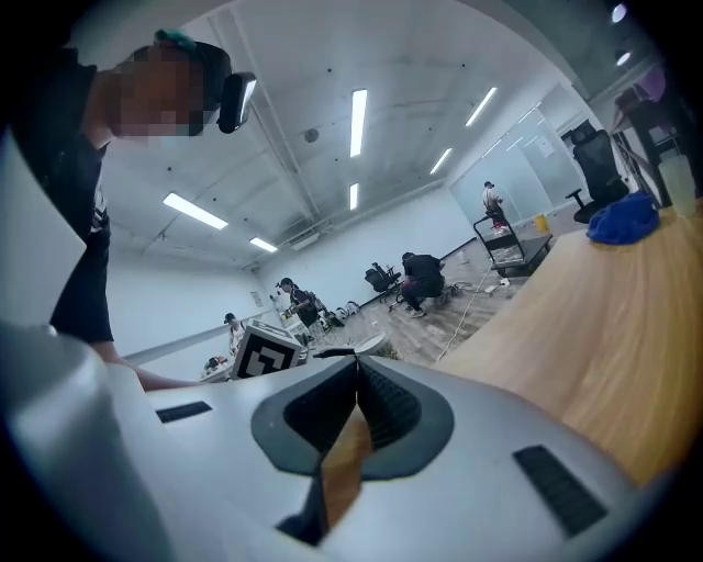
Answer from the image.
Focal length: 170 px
When you look at this photo, can you tell me which of the two, pixel (383, 258) or pixel (212, 255), is positioned farther away from the camera that took it? pixel (383, 258)
When you look at this photo, can you tell me which of the two, pixel (487, 300) or pixel (269, 233), is positioned farther away from the camera that took it? pixel (269, 233)
When you look at this photo, can you tell me which of the two, pixel (375, 134) or pixel (420, 144), is positioned farther away from the camera that took it? pixel (420, 144)
Next, the distance between pixel (420, 144) and pixel (487, 300). Report lengths in m. 5.07 meters
Is pixel (323, 288) less than 3.8 meters from the camera? no
need distance pixel (383, 258) to pixel (269, 233)
Report lengths in m. 3.72 meters
Pixel (212, 255) from pixel (323, 288), distance, in m? 3.38 meters
